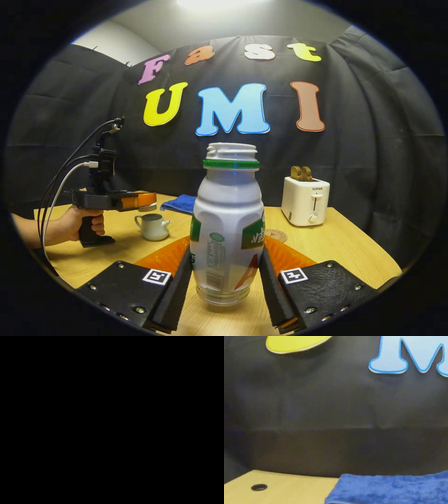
Looking through the camera, the folded blue towel located at [396, 492] is about 38.2 cm away.
The depth of the surface at [353, 340] is 57.9 cm.
Seen from the camera, the surface at [437, 368] lies at a depth of 50.3 cm.
The z-distance from the camera to the surface at [328, 360] is 59.7 cm.
From the viewpoint, the surface at [324, 483] is farther than the surface at [307, 495] by approximately 8.9 cm.
The folded blue towel located at [396, 492] and the surface at [437, 368] sit about 48.2 cm from each other.
distance from the surface at [332, 429] to the surface at [307, 495] is roughly 25.8 cm
The distance between the camera and the surface at [332, 429] comes out to 59.5 cm.
